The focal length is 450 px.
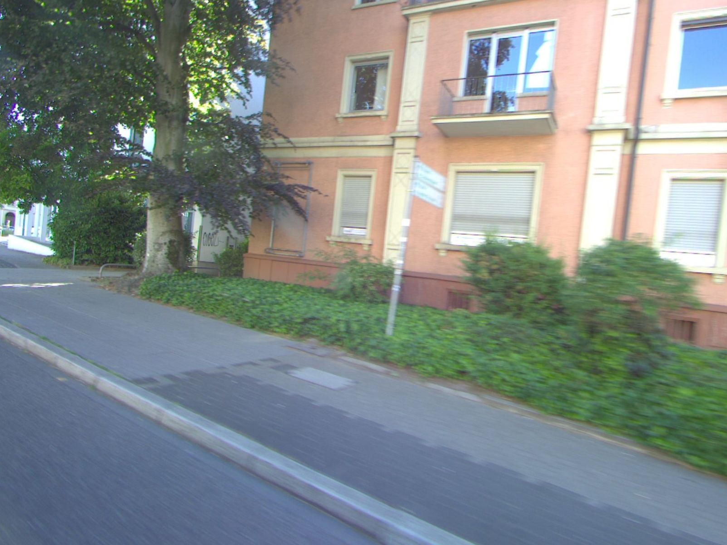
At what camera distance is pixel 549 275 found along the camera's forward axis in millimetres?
7181

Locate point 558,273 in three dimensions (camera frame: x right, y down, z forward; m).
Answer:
(3.21, 0.02, 7.17)

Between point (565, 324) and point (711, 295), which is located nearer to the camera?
point (565, 324)

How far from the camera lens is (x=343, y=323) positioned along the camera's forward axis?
24.3 ft

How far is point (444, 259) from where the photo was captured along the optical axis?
38.1 feet

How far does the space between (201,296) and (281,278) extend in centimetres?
481

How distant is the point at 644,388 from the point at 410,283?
7.56 m

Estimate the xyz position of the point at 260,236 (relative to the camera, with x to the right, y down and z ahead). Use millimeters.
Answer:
(-3512, -1158, 15630)

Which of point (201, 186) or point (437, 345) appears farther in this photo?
point (201, 186)

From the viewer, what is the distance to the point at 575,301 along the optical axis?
5.09 metres

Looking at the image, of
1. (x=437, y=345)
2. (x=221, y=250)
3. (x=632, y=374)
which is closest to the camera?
(x=632, y=374)

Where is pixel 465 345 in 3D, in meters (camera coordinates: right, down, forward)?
(1.47, 1.01, 6.30)

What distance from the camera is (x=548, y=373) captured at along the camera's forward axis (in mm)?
5443

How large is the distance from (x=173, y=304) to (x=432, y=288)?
20.6ft

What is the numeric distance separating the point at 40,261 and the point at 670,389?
81.1ft

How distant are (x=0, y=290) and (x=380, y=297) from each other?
873 cm

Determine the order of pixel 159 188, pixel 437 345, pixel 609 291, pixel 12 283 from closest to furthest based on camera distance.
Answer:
pixel 609 291, pixel 437 345, pixel 159 188, pixel 12 283

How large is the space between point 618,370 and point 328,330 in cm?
433

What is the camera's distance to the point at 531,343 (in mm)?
6337

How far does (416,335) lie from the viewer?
681cm

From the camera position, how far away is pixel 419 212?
1200cm

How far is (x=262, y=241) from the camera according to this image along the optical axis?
613 inches

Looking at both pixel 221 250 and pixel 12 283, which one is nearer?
pixel 12 283
